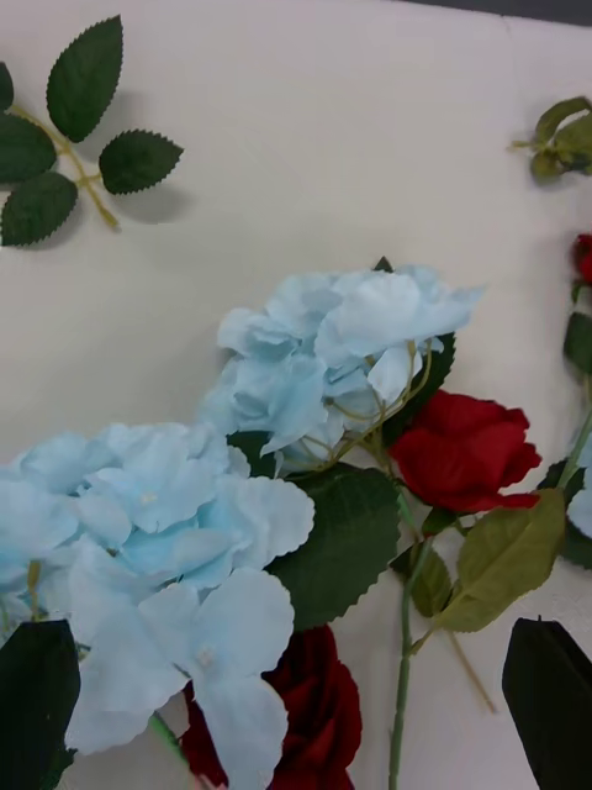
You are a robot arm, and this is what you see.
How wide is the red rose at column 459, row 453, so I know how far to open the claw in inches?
Approximately 2.9in
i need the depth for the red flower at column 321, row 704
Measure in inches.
Approximately 8.5in
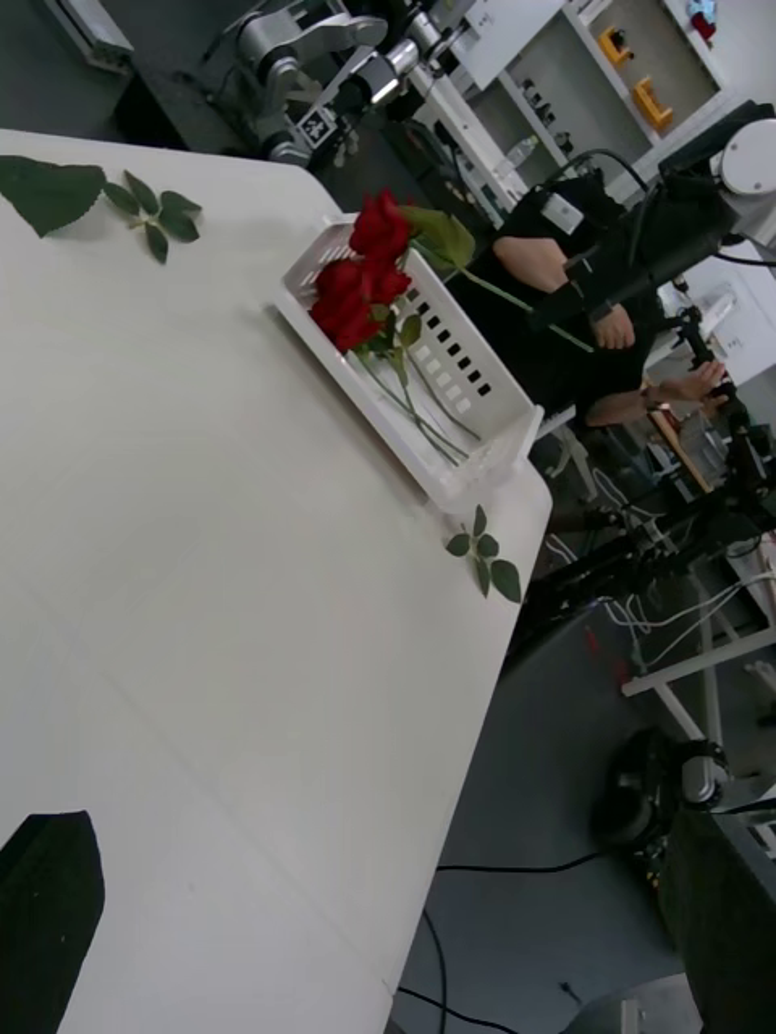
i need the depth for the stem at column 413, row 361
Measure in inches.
Approximately 37.7in
